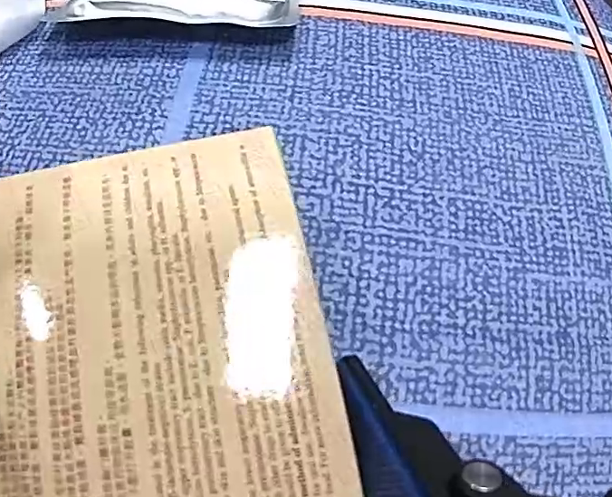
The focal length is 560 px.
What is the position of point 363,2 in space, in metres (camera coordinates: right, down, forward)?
(0.027, -0.096, 0.207)

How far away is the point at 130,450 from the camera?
0.306 ft

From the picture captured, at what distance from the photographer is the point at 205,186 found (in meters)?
0.121

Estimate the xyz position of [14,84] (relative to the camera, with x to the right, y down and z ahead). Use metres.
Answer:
(-0.104, -0.061, 0.178)

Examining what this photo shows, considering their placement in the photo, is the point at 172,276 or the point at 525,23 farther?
the point at 525,23

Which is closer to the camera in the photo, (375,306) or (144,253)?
(144,253)

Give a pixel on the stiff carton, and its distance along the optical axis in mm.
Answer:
(161, 369), 101 mm

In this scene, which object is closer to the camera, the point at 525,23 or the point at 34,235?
the point at 34,235

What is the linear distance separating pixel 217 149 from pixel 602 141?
5.59 inches

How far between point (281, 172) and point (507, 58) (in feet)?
0.407

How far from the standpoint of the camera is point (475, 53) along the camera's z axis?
7.74 inches

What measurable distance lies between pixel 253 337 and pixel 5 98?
138 mm

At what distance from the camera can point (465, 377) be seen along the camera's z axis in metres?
0.138

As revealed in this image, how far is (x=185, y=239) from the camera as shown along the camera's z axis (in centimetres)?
11.4

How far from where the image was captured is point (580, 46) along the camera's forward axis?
20.5 cm

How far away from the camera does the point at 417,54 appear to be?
194mm

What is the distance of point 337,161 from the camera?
0.551 feet

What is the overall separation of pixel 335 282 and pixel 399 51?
0.313 feet
